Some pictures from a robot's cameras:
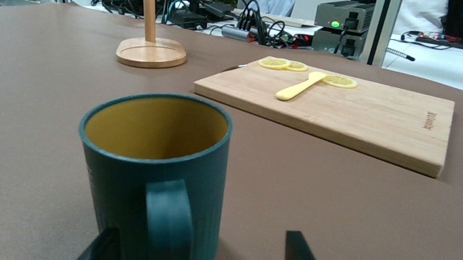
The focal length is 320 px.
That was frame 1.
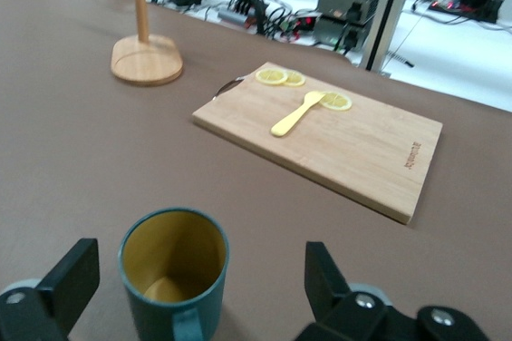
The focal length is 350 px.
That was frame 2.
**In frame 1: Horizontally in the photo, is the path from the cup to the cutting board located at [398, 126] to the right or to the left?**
right

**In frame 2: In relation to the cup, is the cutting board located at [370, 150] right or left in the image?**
right

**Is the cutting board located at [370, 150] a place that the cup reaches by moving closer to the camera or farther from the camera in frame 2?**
farther

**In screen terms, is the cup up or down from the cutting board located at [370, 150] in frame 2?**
down

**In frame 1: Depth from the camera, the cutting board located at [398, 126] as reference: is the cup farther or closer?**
closer

